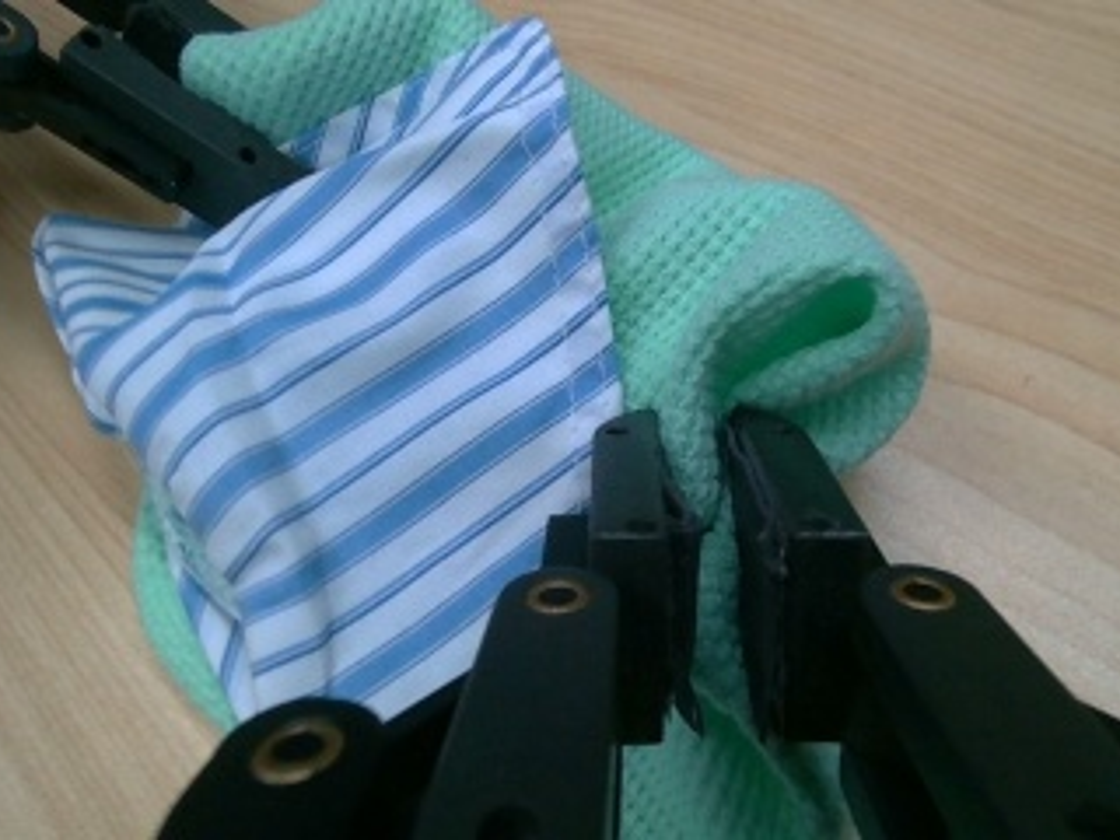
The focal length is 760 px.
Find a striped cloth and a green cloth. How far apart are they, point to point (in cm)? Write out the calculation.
Striped cloth: pixel (344, 355), depth ≈ 10.3 cm
Green cloth: pixel (768, 306), depth ≈ 9.1 cm
Gap across the image ≈ 5.5 cm
Depth gap = 10.3 − 9.1 = 1.2 cm
Total distance = √(gap across the image² + depth gap²) = √(5.5² + 1.2²) = 5.6 cm
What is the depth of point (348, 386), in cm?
10.2
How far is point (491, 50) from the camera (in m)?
0.12
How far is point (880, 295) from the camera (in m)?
0.09
